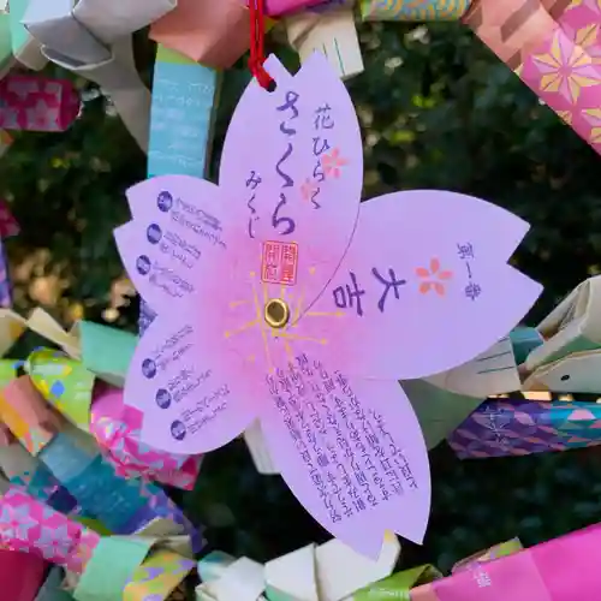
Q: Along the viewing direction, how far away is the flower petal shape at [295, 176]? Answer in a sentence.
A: That's 30.8cm.
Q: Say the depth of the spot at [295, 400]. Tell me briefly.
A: Somewhere near 31.9cm.
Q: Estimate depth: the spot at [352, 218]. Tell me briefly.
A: About 30.1cm from the camera.
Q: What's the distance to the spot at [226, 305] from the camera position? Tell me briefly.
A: Approximately 32.6cm.
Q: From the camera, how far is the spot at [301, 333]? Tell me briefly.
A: Close to 31.5cm.
